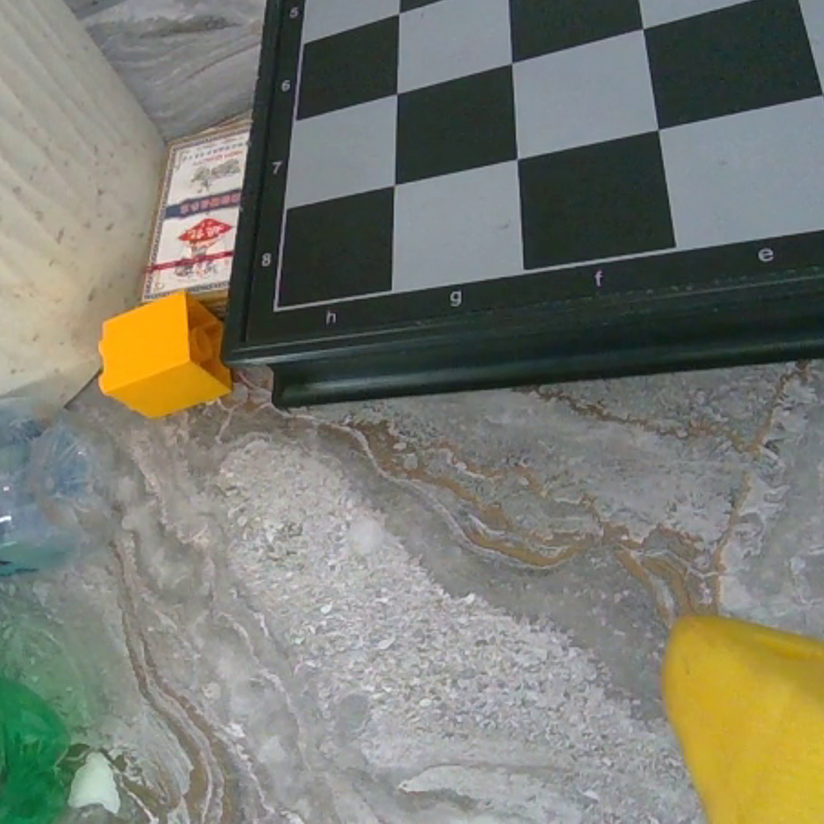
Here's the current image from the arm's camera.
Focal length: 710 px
Would you need to add to the yellow cube located at [164, 369]'s x-coordinate to reach the centre's x?
a. yes
b. no
a. yes
Should an alarm that triggers when the yellow cube located at [164, 369] is right of the gripper in the camera view stay silent?
a. yes
b. no
a. yes
